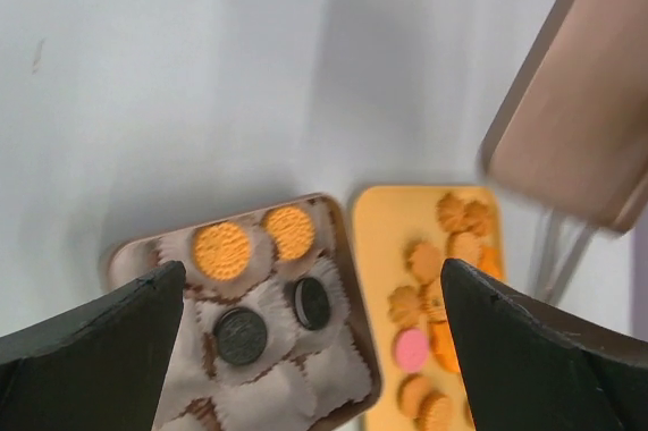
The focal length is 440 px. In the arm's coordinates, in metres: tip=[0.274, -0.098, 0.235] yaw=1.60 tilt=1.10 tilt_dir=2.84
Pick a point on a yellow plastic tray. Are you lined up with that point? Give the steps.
Yellow plastic tray: pixel (393, 216)
Spot straight below the gripper: (160, 271)
Gap right in the image ≈ 0.232 m
Gap up in the image ≈ 0.054 m
Image right, in the arm's axes = (cos(yaw), sin(yaw)) = (cos(1.60), sin(1.60)) = (-0.029, 1.000)
Image up, in the arm's axes = (-sin(yaw), cos(yaw)) = (-1.000, -0.029)
Move = gap right · image right + gap up · image up = 0.232 · (-0.029, 1.000) + 0.054 · (-1.000, -0.029) = (-0.061, 0.230) m
New position = tip + move = (0.274, -0.098) + (-0.061, 0.230) = (0.213, 0.132) m
Distance to move = √((-0.061)² + 0.230²) = 0.238 m
Lined up (within 0.02 m)? 0.238 ≥ 0.02, so no
